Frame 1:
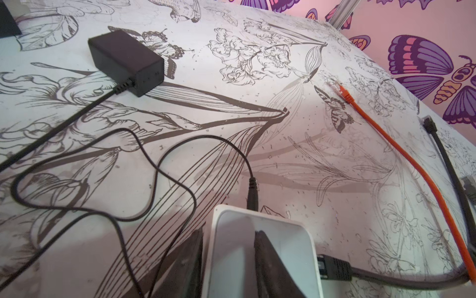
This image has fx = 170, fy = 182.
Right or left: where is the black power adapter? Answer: Left.
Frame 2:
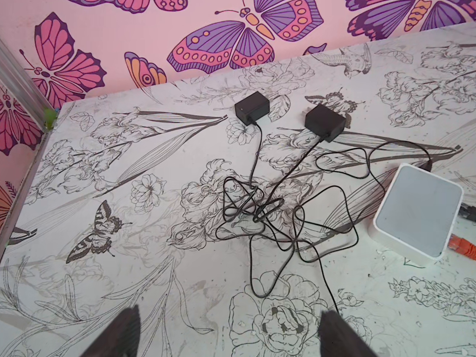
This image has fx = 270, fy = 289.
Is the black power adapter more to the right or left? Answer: Right.
